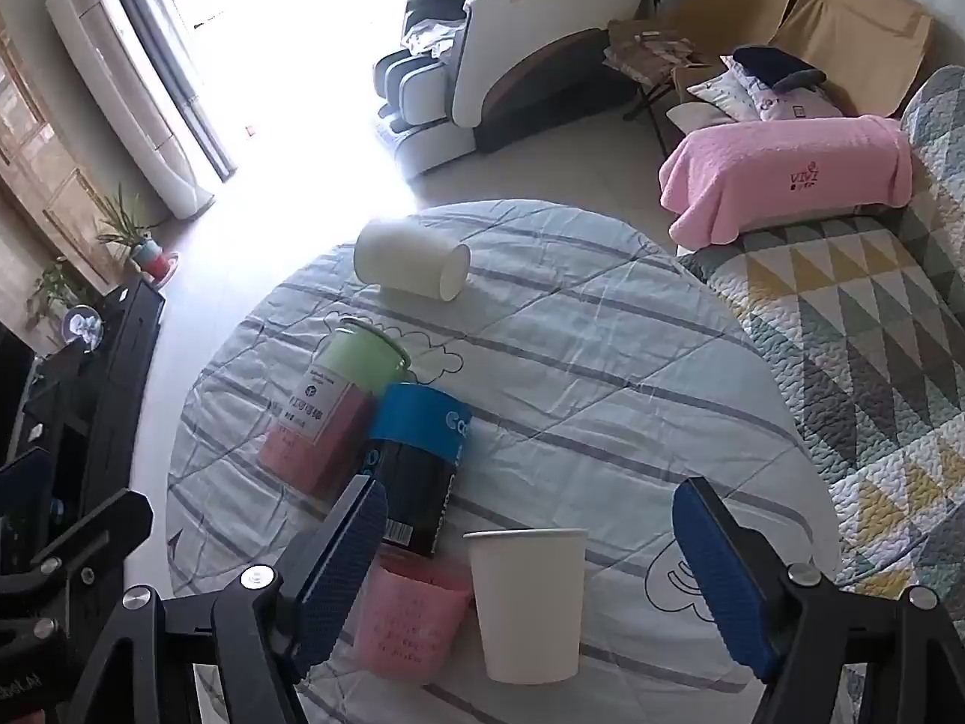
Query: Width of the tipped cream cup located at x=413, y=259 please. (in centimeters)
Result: 6.0cm
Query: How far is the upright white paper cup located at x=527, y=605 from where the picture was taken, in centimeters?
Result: 22.3cm
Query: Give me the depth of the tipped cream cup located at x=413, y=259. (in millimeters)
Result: 377mm
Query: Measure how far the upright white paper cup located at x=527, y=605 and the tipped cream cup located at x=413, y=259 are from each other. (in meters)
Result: 0.283m
